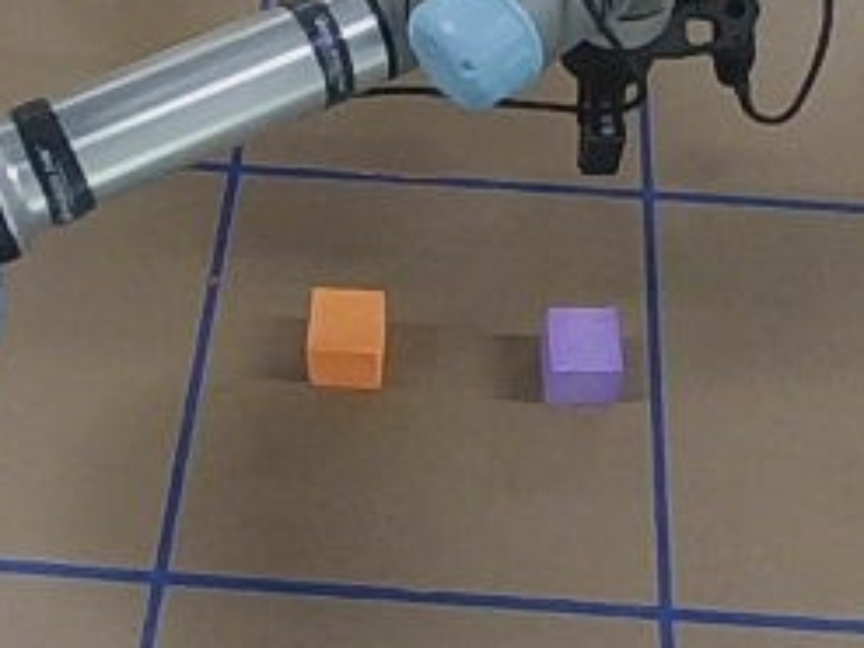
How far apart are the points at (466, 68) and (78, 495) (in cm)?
53.9
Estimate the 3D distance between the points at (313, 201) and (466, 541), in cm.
36.2
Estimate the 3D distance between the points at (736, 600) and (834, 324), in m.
0.28
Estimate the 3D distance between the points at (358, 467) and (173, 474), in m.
0.15
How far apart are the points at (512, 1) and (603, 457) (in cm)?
48.1
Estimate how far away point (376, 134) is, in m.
1.27
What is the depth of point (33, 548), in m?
1.03
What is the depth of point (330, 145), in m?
1.26
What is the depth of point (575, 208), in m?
1.23
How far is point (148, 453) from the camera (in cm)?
108.1
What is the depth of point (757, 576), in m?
1.02
